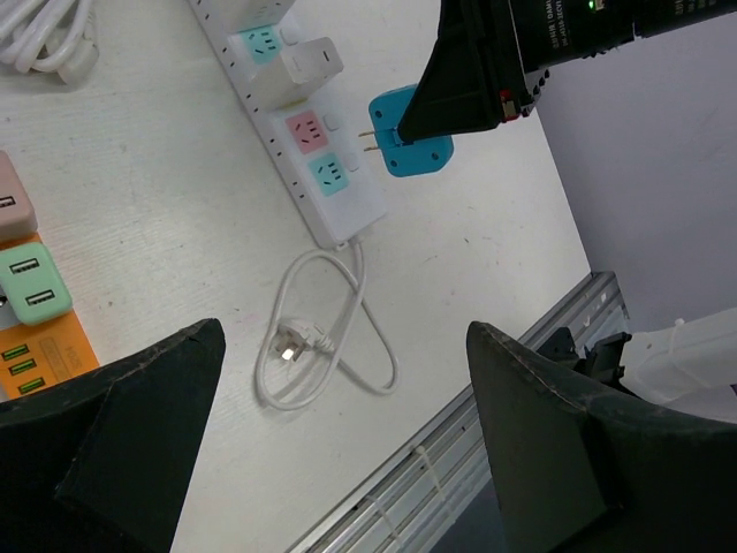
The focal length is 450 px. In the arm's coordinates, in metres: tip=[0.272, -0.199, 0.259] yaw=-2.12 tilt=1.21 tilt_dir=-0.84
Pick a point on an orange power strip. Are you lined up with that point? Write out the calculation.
Orange power strip: pixel (42, 356)
Where the gripper would land if lowered vertically: (156, 359)
Gap right in the image ≈ -0.073 m
Gap up in the image ≈ -0.002 m
Image right, in the arm's axes = (cos(yaw), sin(yaw)) = (cos(-2.12), sin(-2.12)) = (-0.522, -0.853)
Image up, in the arm's axes = (-sin(yaw), cos(yaw)) = (0.853, -0.522)
Move = gap right · image right + gap up · image up = -0.073 · (-0.522, -0.853) + (-0.002) · (0.853, -0.522) = (0.036, 0.063) m
New position = tip + move = (0.272, -0.199) + (0.036, 0.063) = (0.308, -0.136) m
Distance to move = √(0.036² + 0.063²) = 0.073 m
Lined up (within 0.02 m)? 0.073 ≥ 0.02, so no
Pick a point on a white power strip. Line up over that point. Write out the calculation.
White power strip: pixel (318, 158)
Where the gripper would land if lowered vertically: (156, 359)
Gap right in the image ≈ 0.111 m
Gap up in the image ≈ 0.183 m
Image right, in the arm's axes = (cos(yaw), sin(yaw)) = (cos(-2.12), sin(-2.12)) = (-0.522, -0.853)
Image up, in the arm's axes = (-sin(yaw), cos(yaw)) = (0.853, -0.522)
Move = gap right · image right + gap up · image up = 0.111 · (-0.522, -0.853) + 0.183 · (0.853, -0.522) = (0.098, -0.190) m
New position = tip + move = (0.272, -0.199) + (0.098, -0.190) = (0.370, -0.389) m
Distance to move = √(0.098² + (-0.190)²) = 0.214 m
Already lined up (within 0.02 m)? 0.214 ≥ 0.02, so no
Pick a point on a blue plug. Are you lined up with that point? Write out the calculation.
Blue plug: pixel (426, 156)
Where the gripper would land if lowered vertically: (156, 359)
Gap right in the image ≈ 0.144 m
Gap up in the image ≈ 0.152 m
Image right, in the arm's axes = (cos(yaw), sin(yaw)) = (cos(-2.12), sin(-2.12)) = (-0.522, -0.853)
Image up, in the arm's axes = (-sin(yaw), cos(yaw)) = (0.853, -0.522)
Move = gap right · image right + gap up · image up = 0.144 · (-0.522, -0.853) + 0.152 · (0.853, -0.522) = (0.054, -0.202) m
New position = tip + move = (0.272, -0.199) + (0.054, -0.202) = (0.326, -0.401) m
Distance to move = √(0.054² + (-0.202)²) = 0.209 m
Lined up (within 0.02 m)? 0.209 ≥ 0.02, so no
